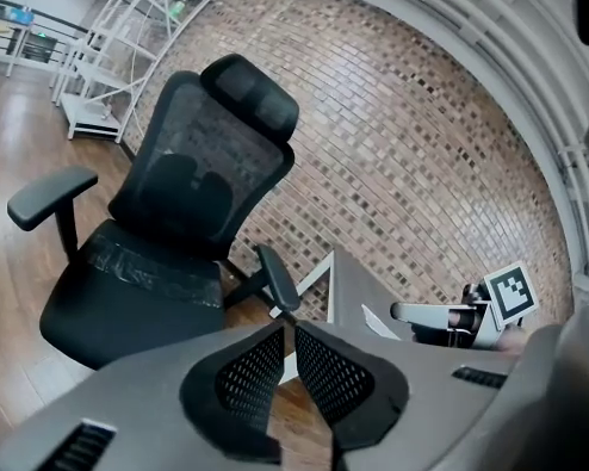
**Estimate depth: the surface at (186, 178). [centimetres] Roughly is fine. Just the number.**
51

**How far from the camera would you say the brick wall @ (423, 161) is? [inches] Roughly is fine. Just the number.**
36

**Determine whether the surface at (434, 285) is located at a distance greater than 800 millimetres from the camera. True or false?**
true

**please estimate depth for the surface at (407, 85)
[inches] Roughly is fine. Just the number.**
32

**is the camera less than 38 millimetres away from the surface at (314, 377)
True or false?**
false

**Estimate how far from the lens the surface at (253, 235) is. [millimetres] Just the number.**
1251

